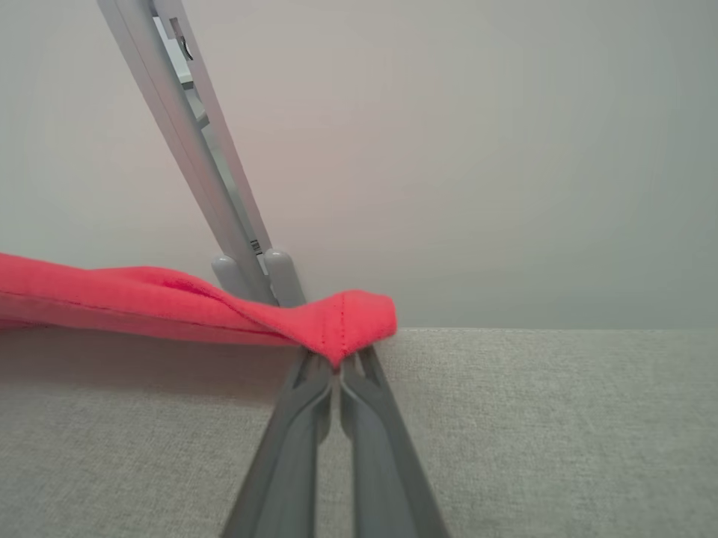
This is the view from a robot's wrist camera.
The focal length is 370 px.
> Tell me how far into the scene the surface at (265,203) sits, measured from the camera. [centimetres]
45cm
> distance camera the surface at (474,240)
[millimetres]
433mm
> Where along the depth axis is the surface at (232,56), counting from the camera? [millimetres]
339mm
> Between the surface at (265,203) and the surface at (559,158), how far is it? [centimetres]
32cm
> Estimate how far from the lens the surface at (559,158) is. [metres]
0.35m
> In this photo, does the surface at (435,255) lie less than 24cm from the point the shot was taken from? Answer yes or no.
no
